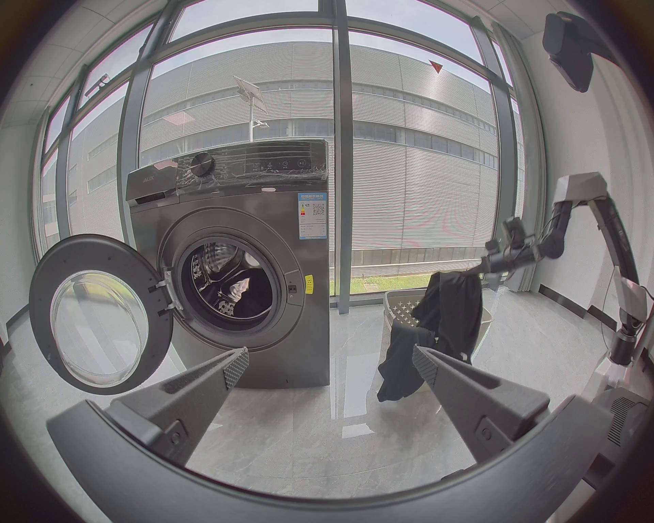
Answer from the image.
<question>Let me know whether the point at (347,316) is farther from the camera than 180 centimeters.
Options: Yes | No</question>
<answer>No</answer>
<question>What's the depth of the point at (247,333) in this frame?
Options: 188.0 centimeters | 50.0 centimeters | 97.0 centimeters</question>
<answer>50.0 centimeters</answer>
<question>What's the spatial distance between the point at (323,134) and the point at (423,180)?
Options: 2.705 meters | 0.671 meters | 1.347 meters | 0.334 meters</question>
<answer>0.671 meters</answer>
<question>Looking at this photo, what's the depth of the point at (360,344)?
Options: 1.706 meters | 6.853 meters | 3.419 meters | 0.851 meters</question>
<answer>0.851 meters</answer>
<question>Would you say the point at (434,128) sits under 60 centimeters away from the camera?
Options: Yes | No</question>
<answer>No</answer>
